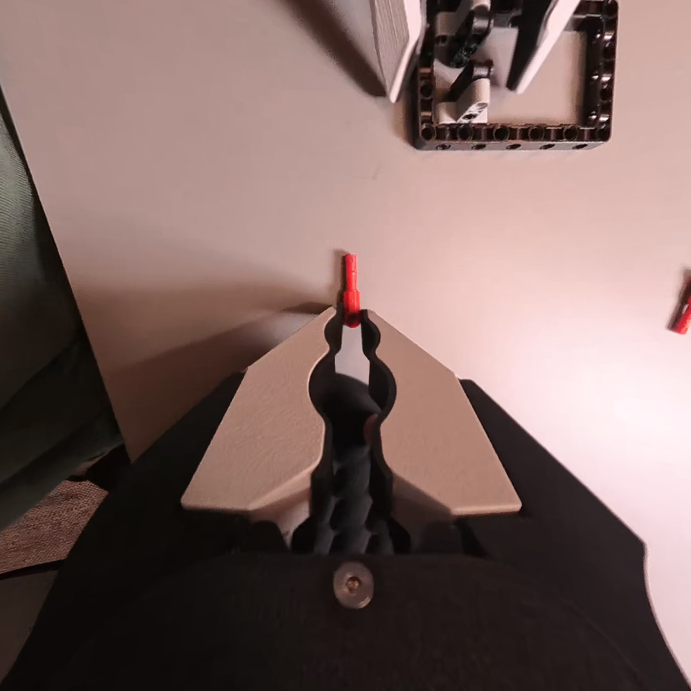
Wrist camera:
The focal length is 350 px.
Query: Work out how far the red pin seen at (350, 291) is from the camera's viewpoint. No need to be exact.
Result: Depth: 15 centimeters.
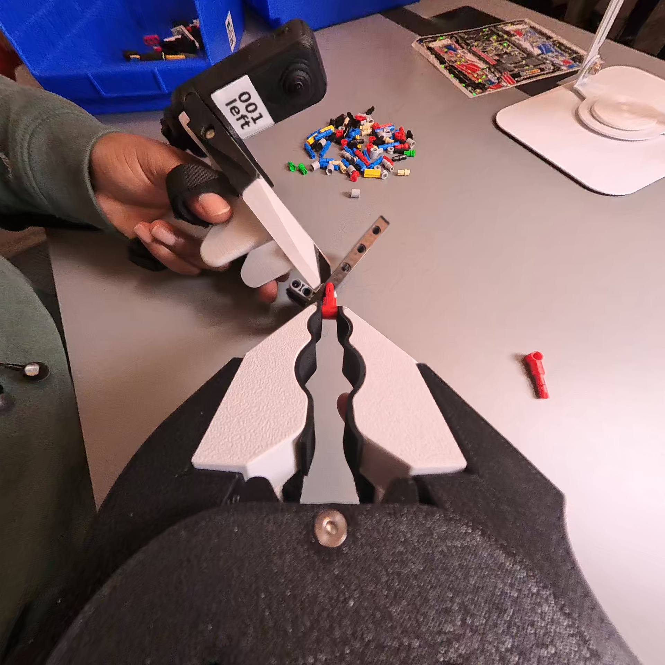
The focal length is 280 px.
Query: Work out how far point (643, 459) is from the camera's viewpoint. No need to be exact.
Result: Depth: 17 centimeters.
